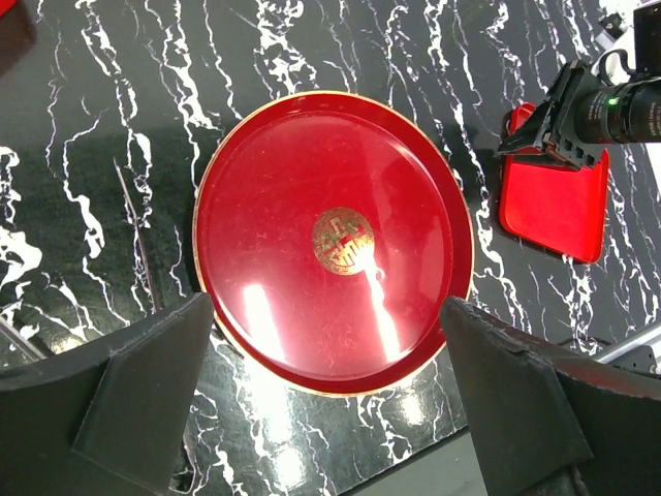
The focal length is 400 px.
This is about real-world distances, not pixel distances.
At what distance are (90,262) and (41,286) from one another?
0.124ft

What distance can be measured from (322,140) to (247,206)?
10.9 cm

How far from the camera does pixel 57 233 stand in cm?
32.2

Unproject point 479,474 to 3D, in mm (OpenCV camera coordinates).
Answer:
(167, 252, 450)

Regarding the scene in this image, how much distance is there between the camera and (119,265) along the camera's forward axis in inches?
13.26

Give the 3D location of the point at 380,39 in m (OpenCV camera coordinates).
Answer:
(0.057, -0.251, 0.473)

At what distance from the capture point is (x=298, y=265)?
0.395 metres

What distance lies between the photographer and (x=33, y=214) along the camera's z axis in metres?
0.317

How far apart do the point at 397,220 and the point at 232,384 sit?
23.8 cm

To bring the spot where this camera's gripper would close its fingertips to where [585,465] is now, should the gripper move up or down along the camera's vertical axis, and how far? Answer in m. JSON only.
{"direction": "down", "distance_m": 0.017}

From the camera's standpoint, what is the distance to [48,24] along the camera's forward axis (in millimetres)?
337

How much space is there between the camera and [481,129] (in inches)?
20.45

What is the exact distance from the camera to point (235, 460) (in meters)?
0.354

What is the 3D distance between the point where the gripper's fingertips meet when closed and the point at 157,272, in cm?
24.8

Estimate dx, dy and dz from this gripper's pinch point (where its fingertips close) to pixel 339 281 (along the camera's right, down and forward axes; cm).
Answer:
(0.9, 1.1, 26.1)

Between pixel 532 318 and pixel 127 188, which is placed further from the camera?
pixel 532 318

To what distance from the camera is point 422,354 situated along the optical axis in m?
0.421

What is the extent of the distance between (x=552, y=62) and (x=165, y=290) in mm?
618

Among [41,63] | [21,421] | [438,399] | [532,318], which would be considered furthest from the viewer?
[532,318]

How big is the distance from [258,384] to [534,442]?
31.8 centimetres

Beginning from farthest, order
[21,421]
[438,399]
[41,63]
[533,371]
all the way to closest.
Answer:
[438,399] → [41,63] → [533,371] → [21,421]

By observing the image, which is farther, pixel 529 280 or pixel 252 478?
pixel 529 280

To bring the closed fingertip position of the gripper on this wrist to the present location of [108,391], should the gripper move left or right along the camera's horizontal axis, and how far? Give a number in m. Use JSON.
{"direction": "left", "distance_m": 0.043}

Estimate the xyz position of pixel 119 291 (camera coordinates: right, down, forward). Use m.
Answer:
(-0.178, 0.034, 0.334)

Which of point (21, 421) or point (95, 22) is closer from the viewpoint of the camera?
point (21, 421)

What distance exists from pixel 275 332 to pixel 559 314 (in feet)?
1.281

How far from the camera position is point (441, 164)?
1.495 ft
